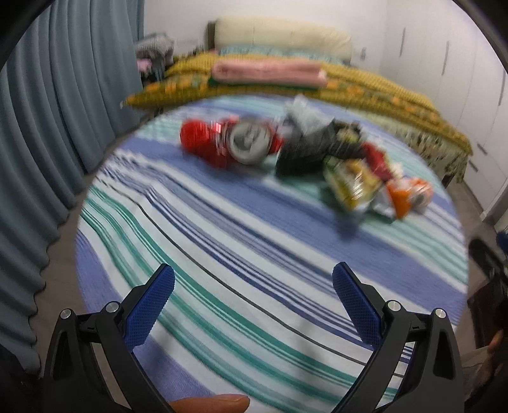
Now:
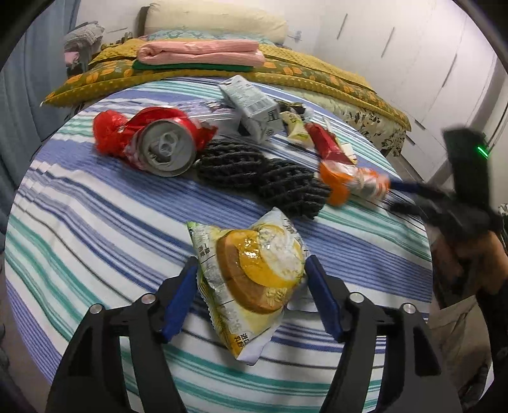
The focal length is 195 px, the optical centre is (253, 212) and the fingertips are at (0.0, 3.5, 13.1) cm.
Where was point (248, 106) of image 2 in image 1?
[305, 126]
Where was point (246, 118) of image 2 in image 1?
[303, 136]
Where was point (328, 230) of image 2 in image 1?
[371, 237]
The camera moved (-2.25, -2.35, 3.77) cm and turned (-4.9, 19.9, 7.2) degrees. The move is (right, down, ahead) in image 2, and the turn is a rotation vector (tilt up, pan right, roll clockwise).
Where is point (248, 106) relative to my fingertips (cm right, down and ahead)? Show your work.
Same point in image 1: (305, 126)
Lens distortion: too large to triangulate
Depth by eye ≈ 20.6 cm
Right of the camera ≈ -0.5 cm
Down from the camera ≈ -12.5 cm
From the fingertips = (right, down, depth) − fingertips = (-0.5, -12.5, 20.6) − (0.0, 3.5, 13.1) = (-0.5, -16.0, 7.5) cm
If I closed now, would that point be between the fingertips? no
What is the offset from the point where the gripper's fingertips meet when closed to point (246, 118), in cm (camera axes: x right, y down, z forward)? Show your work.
Same point in image 1: (303, 136)
Lens distortion: too large to triangulate
Depth by eye ≈ 21.2 cm
Right of the camera ≈ -0.7 cm
Down from the camera ≈ -11.2 cm
From the fingertips = (right, down, depth) − fingertips = (-0.7, -11.2, 21.2) − (0.0, 3.5, 13.1) = (-0.7, -14.7, 8.1) cm
If I closed now, would that point be between the fingertips? no
